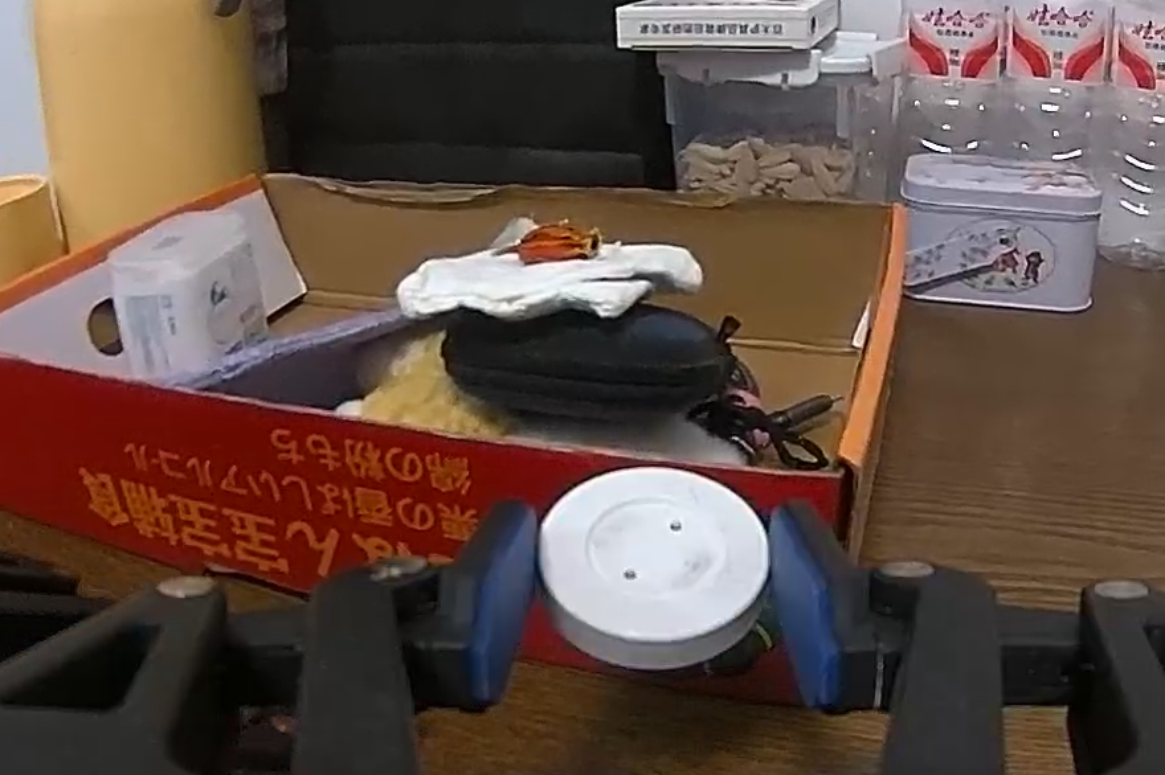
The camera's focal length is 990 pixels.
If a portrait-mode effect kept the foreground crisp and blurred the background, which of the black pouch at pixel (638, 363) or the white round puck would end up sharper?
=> the white round puck
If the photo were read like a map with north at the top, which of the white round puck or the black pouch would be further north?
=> the black pouch
